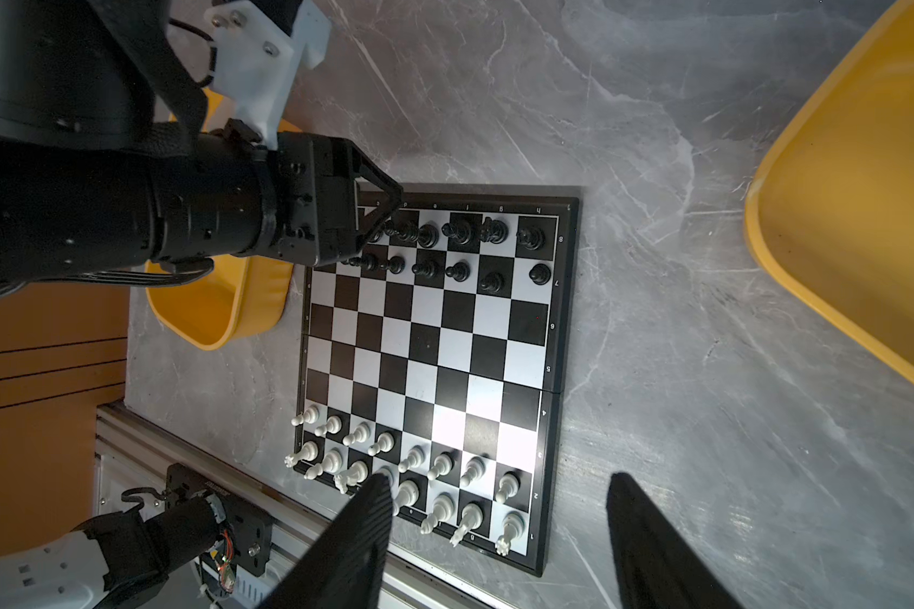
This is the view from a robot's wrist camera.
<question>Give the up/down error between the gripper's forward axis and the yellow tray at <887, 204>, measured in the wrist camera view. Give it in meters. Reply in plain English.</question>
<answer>Nudge it 0.028 m up.</answer>
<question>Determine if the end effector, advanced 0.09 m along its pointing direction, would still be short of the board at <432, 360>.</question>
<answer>Yes.</answer>
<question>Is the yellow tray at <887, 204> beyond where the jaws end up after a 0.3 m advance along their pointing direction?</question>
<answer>No.</answer>
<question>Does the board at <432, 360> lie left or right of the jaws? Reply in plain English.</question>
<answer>Looks like left.</answer>
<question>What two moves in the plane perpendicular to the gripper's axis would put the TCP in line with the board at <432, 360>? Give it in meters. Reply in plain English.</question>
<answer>Shift 0.056 m left and 0.117 m down.</answer>
